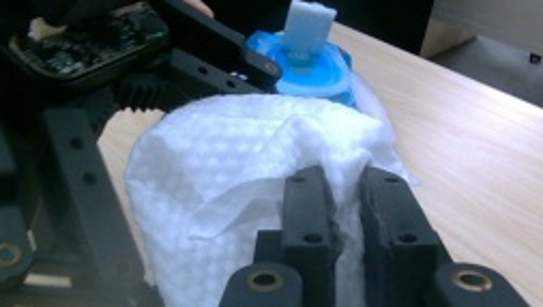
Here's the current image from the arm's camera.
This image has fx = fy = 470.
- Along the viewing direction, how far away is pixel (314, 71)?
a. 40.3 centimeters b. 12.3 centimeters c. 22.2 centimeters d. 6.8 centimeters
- a
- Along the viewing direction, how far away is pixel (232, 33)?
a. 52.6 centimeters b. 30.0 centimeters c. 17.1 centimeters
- c
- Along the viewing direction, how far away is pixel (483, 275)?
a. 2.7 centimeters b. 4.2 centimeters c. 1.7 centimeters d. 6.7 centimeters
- d
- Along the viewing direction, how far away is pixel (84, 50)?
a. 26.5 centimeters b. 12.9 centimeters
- b
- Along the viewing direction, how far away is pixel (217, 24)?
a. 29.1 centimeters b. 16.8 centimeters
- b
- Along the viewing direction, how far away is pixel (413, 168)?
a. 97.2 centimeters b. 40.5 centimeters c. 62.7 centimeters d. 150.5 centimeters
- b
